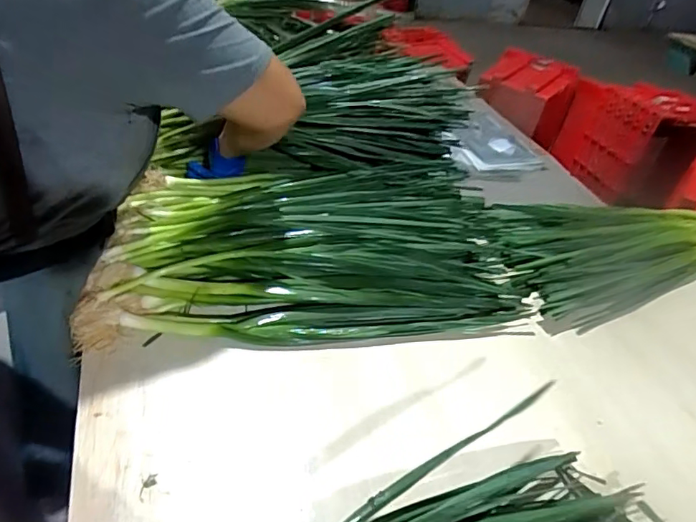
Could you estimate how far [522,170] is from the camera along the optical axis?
1.299 metres

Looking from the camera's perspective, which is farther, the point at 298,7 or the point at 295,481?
the point at 298,7

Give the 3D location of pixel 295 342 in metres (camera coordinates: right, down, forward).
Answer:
(-0.074, 0.112, 0.700)

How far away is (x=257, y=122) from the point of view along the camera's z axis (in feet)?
2.039

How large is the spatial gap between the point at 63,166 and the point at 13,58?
11.4 centimetres

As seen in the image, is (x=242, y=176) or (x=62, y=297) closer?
(x=62, y=297)

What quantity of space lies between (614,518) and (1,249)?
2.385 ft

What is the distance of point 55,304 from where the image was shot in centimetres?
60.3

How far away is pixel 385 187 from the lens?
85.8cm

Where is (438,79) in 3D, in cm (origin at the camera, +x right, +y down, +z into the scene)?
(16.3, -33.4, 95.6)

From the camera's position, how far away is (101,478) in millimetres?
523

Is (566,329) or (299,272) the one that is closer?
(299,272)

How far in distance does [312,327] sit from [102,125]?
372 millimetres

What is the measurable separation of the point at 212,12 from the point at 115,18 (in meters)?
0.103

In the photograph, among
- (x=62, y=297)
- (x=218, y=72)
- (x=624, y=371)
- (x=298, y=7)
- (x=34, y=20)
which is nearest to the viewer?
(x=34, y=20)

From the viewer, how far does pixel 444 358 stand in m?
0.730

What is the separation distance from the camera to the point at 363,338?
2.388 ft

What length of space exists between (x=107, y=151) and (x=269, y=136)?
0.219 meters

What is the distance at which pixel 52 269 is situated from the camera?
0.595 m

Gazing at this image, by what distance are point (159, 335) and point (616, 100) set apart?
2.431 meters

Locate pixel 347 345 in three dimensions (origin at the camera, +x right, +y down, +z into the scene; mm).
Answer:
(-3, 118, 717)

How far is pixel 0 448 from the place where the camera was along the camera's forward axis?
669 mm

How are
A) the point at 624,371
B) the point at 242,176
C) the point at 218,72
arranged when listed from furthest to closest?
1. the point at 242,176
2. the point at 624,371
3. the point at 218,72
